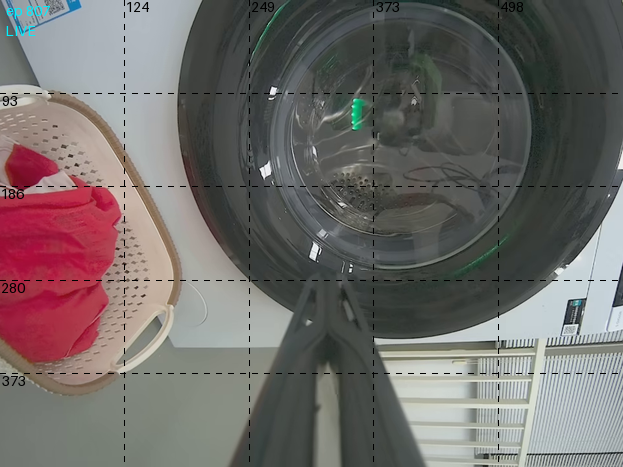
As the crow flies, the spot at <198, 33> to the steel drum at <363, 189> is 0.23 meters.
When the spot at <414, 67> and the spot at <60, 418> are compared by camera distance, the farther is the spot at <60, 418>.
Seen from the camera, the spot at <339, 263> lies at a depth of 0.41 meters.
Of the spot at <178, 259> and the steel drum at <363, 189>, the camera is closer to the steel drum at <363, 189>.
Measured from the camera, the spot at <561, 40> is 0.24 meters away.
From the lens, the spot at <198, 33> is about 0.30 meters away.
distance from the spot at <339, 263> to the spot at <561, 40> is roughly 0.32 meters
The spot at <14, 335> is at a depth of 0.31 meters.
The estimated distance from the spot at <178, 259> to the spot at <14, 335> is 0.18 meters.
